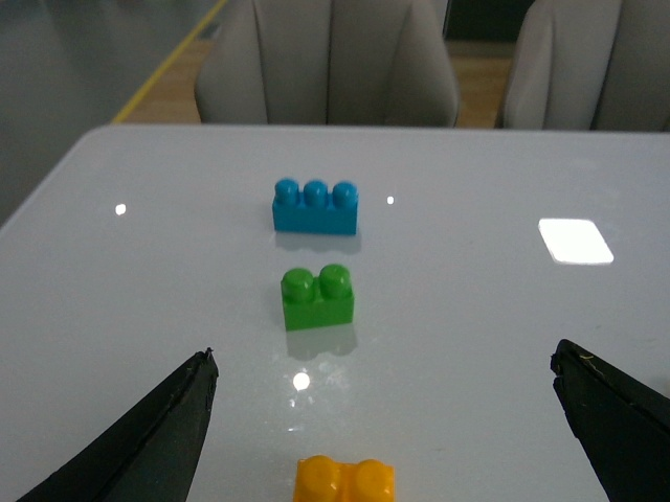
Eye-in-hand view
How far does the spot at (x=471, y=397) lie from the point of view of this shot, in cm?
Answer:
34.5 cm
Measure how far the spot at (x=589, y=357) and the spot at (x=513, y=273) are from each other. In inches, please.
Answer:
15.2 in
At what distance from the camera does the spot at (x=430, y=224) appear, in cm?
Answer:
50.6 cm
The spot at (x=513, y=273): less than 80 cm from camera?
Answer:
yes
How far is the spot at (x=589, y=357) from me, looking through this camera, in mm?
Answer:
90 mm
